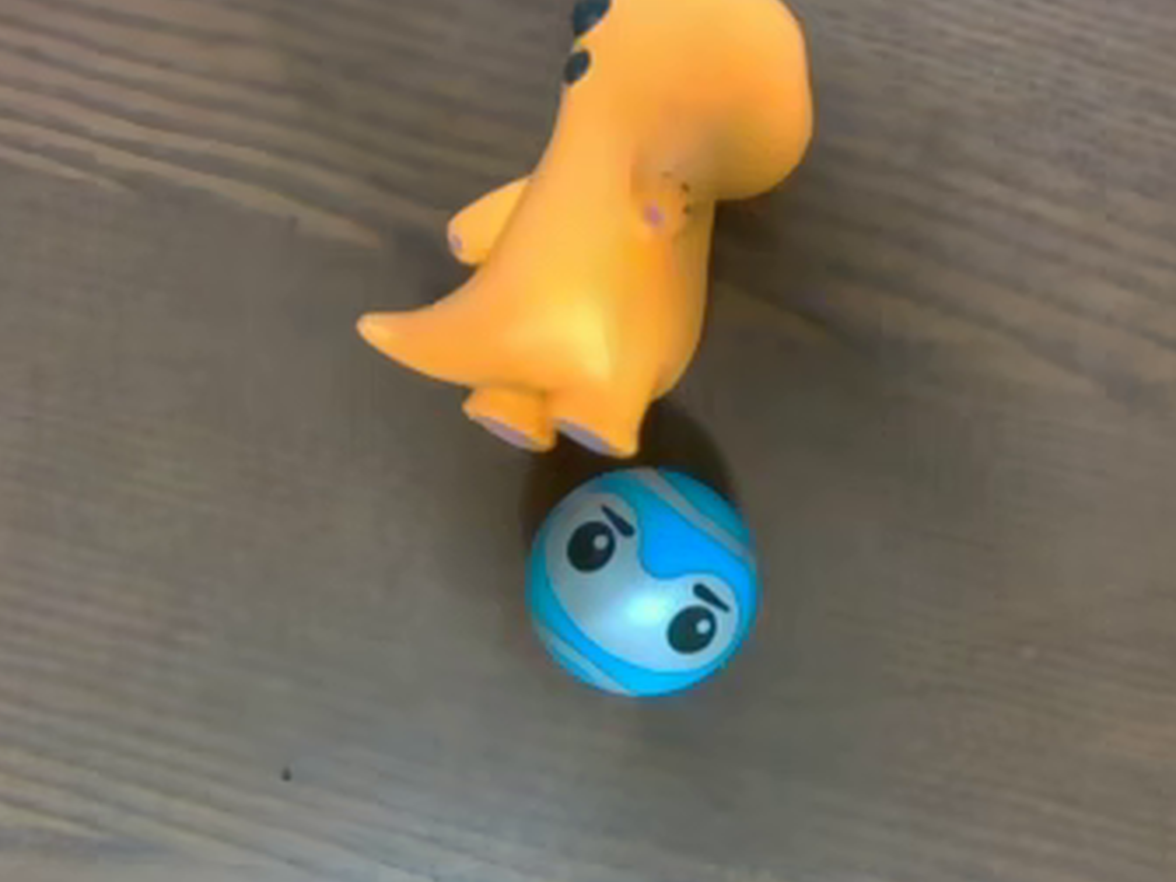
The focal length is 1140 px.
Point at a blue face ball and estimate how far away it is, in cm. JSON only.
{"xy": [638, 568], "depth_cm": 26.6}
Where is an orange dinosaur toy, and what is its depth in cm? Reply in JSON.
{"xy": [568, 323], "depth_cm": 27.6}
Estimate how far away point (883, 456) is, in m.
0.339
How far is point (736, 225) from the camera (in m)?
0.345
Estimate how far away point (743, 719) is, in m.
0.325
